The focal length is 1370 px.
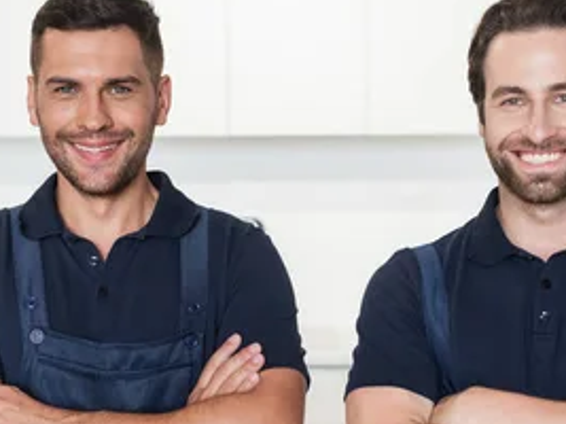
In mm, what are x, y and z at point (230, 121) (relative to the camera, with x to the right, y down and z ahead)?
(-149, -253, 3848)

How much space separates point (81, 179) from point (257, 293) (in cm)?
28

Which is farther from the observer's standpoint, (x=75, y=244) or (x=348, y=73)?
(x=348, y=73)

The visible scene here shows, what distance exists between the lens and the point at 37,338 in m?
1.79

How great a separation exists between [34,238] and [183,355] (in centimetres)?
26

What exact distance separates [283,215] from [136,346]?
7.99 ft

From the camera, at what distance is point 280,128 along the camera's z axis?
152 inches

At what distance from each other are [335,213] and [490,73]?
2.46 meters

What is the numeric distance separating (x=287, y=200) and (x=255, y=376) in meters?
2.42

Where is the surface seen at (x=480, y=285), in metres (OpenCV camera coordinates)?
(0.25, 0.09, 1.72)

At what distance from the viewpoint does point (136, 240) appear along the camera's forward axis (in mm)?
1842

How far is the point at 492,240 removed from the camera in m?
1.75

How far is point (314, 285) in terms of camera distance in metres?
4.21

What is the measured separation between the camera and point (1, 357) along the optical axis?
71.6 inches

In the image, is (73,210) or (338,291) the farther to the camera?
(338,291)

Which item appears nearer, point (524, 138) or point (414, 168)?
point (524, 138)

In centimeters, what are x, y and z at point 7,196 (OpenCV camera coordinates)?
(-85, -5, 421)

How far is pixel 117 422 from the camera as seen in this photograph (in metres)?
1.73

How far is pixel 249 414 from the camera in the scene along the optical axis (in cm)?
178

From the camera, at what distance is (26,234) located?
1.85 m

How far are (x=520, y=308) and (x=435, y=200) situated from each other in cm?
251
